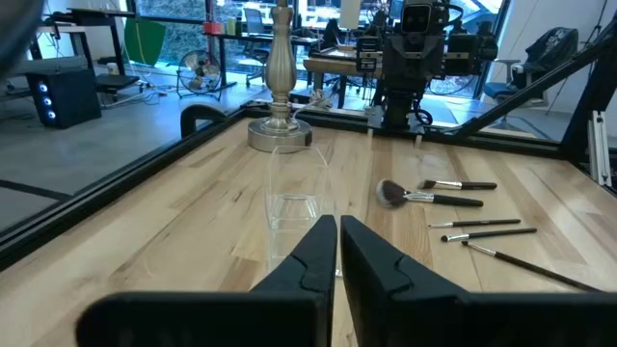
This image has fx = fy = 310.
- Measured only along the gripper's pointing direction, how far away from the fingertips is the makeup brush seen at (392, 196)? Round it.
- Approx. 32 cm
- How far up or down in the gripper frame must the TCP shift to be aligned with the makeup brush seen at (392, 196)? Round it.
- 13 cm down
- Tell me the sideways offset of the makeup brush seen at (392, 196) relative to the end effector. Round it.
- 11 cm to the right
